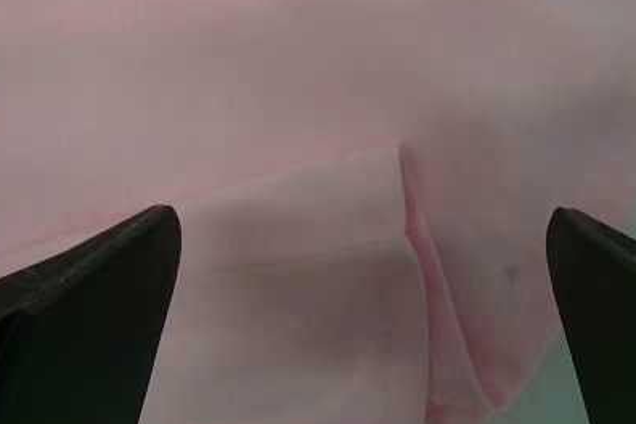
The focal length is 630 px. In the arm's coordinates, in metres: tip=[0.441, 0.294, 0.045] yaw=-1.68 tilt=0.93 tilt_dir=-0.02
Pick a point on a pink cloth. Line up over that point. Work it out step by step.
Pink cloth: at (354, 10)
Going straight down, the gripper lands at: (365, 204)
Gap right in the image: about -0.003 m
Gap up in the image: about 0.057 m
Image right, in the arm's axes = (cos(yaw), sin(yaw)) = (cos(-1.68), sin(-1.68)) = (-0.109, -0.994)
Image up, in the arm's axes = (-sin(yaw), cos(yaw)) = (0.994, -0.109)
Move = gap right * image right + gap up * image up = -0.003 * (-0.109, -0.994) + 0.057 * (0.994, -0.109) = (0.057, -0.003) m
Target = tip + move = (0.441, 0.294) + (0.057, -0.003) = (0.498, 0.291) m
Distance to move = sqrt(0.057^2 + (-0.003)^2) = 0.057 m
Lined up before moving (within 0.02 m)? 0.057 >= 0.02, so no
